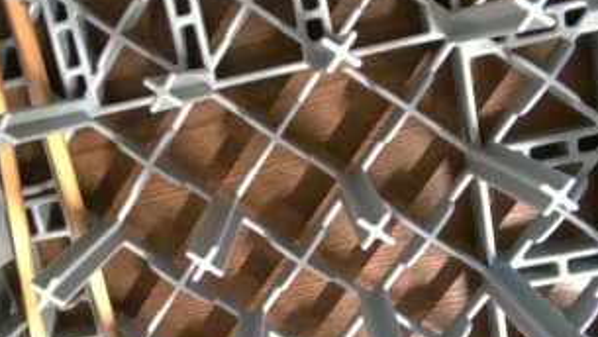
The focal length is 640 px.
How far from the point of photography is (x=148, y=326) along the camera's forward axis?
11.01 inches

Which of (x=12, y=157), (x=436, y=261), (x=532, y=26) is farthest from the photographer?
(x=436, y=261)

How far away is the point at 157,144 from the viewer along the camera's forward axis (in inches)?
10.49

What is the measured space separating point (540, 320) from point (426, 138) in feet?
0.293

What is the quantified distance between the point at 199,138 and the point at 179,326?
9.1cm

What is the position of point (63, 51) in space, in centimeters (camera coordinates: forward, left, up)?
(25.8, 9.8, 4.8)

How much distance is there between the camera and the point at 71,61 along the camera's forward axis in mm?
262

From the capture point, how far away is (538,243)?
0.927ft

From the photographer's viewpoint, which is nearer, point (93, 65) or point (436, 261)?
point (93, 65)

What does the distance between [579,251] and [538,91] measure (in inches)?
2.72

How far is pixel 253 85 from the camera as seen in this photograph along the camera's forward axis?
0.888ft

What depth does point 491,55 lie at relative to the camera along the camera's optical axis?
0.272 meters

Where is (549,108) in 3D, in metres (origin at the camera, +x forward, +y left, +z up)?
(0.273, -0.101, 0.024)

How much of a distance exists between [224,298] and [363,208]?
0.101 m

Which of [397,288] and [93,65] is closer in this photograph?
[93,65]

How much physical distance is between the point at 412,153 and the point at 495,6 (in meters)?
0.091

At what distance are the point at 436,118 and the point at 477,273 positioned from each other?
7.2cm

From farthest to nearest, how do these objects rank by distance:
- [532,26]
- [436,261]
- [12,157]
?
[436,261], [12,157], [532,26]

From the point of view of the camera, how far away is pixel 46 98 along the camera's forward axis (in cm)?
25.4

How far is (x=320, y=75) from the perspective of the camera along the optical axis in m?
0.260

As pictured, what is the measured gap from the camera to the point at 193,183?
271 mm

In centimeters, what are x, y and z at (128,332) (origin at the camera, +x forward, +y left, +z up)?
(28.1, 7.8, -7.5)
